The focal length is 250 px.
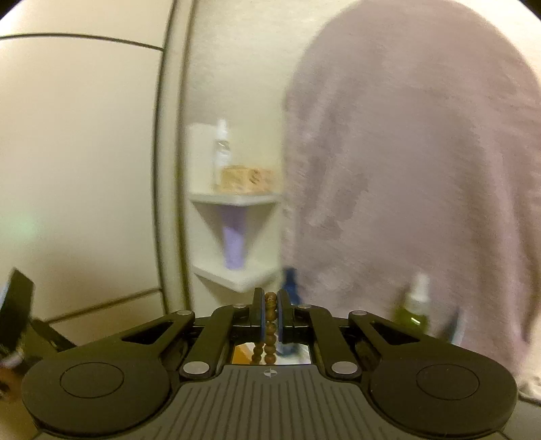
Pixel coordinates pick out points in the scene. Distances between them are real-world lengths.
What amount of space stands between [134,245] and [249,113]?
1.356ft

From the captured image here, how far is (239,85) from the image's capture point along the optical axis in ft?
1.57

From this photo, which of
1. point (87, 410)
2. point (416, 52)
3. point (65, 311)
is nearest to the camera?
point (87, 410)

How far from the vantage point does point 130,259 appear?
22.16 inches

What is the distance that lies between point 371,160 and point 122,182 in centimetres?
52.8

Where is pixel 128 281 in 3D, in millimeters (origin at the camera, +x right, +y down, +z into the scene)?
(-354, 121, 566)

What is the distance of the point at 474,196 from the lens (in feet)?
0.73

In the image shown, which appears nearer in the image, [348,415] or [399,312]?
[348,415]

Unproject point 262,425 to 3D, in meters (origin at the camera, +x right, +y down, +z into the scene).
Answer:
(-0.001, 0.037, 0.038)

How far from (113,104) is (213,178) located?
0.34 meters

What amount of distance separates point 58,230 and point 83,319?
0.734 feet

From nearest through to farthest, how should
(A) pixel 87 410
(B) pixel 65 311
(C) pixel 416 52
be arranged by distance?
1. (A) pixel 87 410
2. (C) pixel 416 52
3. (B) pixel 65 311

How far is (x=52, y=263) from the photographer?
1.339 feet

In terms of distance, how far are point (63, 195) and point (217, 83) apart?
17.39 inches

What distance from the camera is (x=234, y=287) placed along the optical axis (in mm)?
376

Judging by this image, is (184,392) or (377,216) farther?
(377,216)

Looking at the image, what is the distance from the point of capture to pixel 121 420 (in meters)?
0.03

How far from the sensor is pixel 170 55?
0.53 m

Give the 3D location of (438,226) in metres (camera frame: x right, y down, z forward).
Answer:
(0.211, -0.009, 0.261)

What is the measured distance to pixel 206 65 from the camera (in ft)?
1.77

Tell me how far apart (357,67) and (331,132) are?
0.12m

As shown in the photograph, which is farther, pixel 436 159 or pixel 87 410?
pixel 436 159

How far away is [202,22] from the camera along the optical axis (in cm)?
54.6
